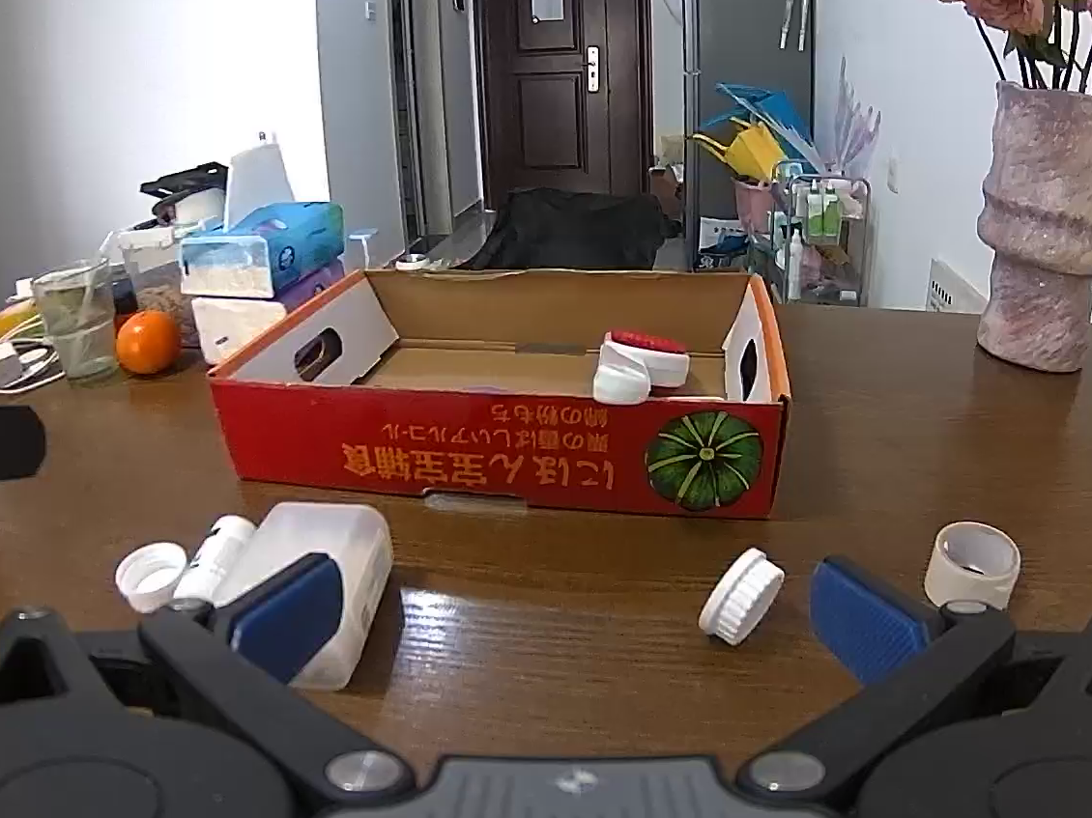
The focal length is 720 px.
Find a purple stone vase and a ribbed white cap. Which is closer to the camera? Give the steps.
Purple stone vase: pixel (1051, 218), depth ≈ 47.4 cm
Ribbed white cap: pixel (734, 606), depth ≈ 27.2 cm
Compare the depths: 27.2 < 47.4
Closer to the camera: ribbed white cap
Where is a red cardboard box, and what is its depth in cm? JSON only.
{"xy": [445, 345], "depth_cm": 60.3}
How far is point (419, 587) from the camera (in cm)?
33.1
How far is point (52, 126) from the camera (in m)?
2.713
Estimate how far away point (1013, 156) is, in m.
0.491
